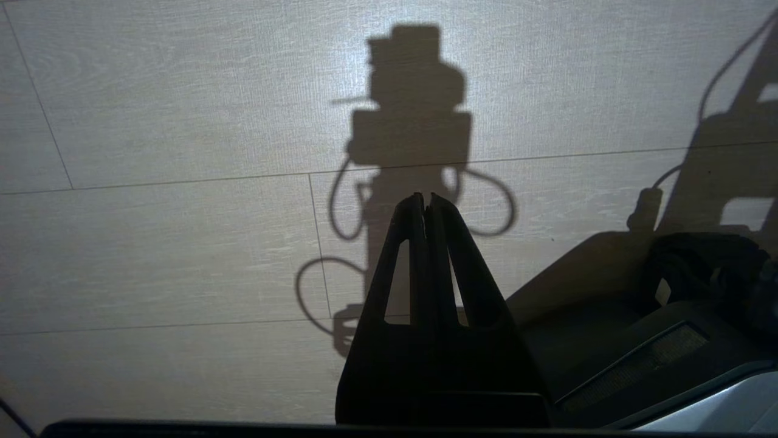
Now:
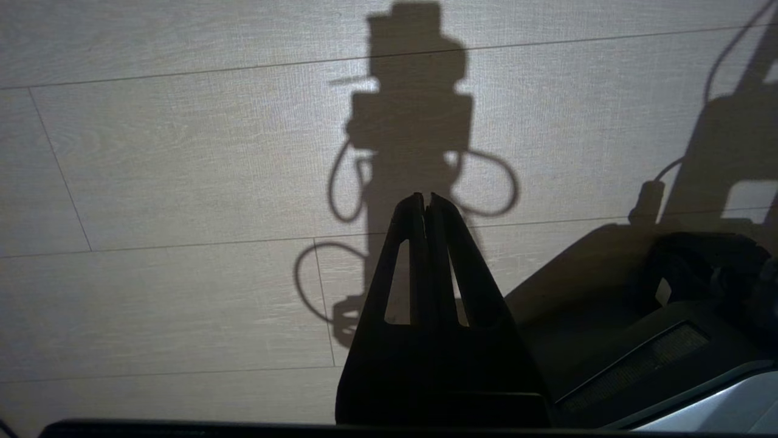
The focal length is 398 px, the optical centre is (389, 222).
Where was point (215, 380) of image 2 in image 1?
[204, 334]
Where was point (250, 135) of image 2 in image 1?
[241, 58]
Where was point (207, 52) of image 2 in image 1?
out of view
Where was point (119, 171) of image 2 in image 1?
[102, 98]
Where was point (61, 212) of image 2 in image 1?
[39, 145]
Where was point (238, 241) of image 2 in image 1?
[228, 178]
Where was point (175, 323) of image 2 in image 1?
[162, 270]
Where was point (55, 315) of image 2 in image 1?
[35, 261]
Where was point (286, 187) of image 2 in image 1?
[279, 117]
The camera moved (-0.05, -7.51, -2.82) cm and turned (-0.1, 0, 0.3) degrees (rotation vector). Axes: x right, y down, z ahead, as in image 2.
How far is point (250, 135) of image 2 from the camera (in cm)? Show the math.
Same point in image 1: (241, 58)
Lens distortion: small
Without the rotation = (241, 58) rotated by (0.1, 0, -0.3) degrees = (240, 58)
Parallax in y = 58 − 135 = -77 px
Pixels from centre = 58 − 222 = -164 px
Depth = (focal length × move down − pixels from centre × move ahead) ÷ parallax = (398 × (-7.51) − (-164) × (-2.82)) ÷ (-77) = (-2988.98 − 462.48) ÷ (-77) = -3451.46 ÷ (-77) = 44.8 cm
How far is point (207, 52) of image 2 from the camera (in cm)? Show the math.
Same point in image 1: out of view, so can't triangulate
Depth by eye ≈ 41.2 cm
